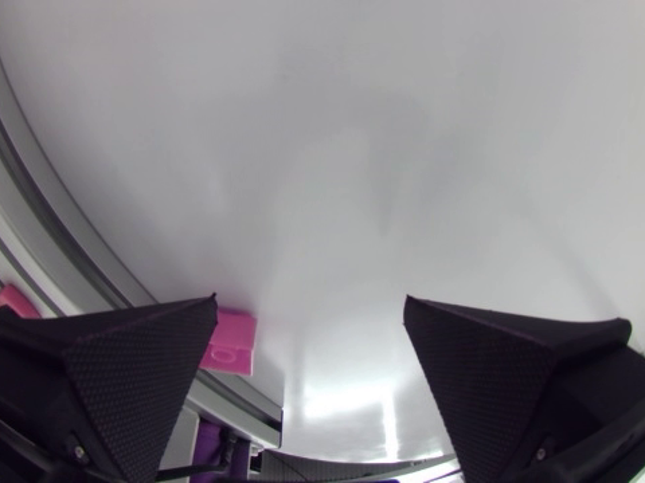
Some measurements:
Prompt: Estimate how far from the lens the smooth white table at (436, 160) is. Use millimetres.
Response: About 103 millimetres.

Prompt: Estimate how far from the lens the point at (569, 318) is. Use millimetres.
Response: About 182 millimetres.

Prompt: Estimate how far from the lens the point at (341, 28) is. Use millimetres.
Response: About 75 millimetres.

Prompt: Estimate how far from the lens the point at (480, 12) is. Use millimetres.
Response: About 69 millimetres.

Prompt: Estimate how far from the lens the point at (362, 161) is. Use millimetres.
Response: About 104 millimetres.

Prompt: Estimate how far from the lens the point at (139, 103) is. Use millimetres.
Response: About 86 millimetres.

